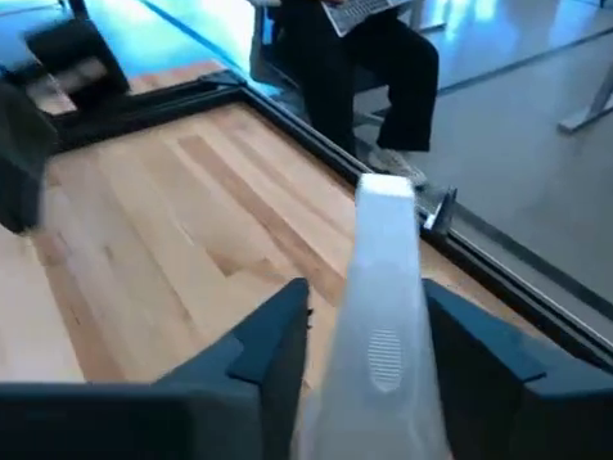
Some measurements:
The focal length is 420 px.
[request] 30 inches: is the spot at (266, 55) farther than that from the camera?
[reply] Yep.
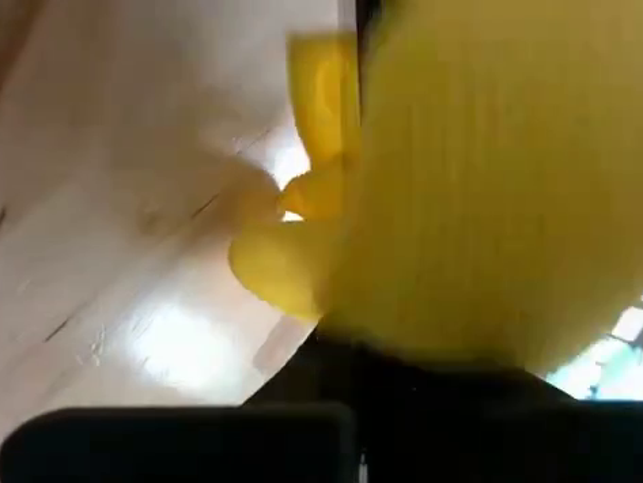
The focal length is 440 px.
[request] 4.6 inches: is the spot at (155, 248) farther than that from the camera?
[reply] Yep.
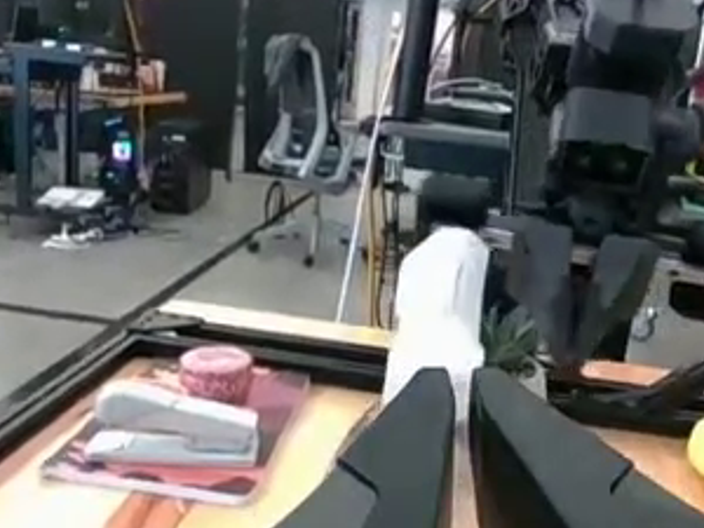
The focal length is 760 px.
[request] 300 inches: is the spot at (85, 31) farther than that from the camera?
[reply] Nope.
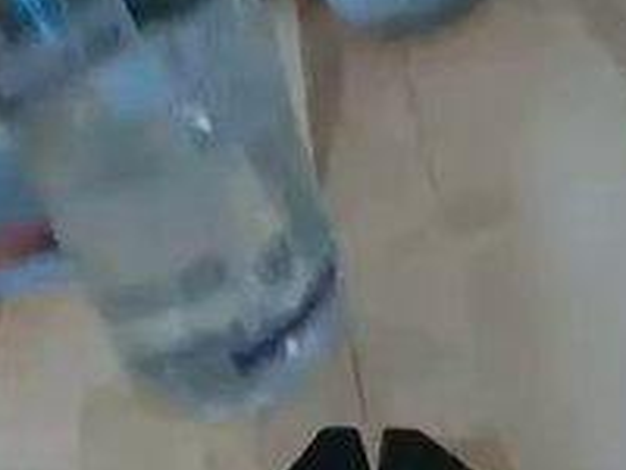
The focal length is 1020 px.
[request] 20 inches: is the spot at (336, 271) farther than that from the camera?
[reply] Nope.
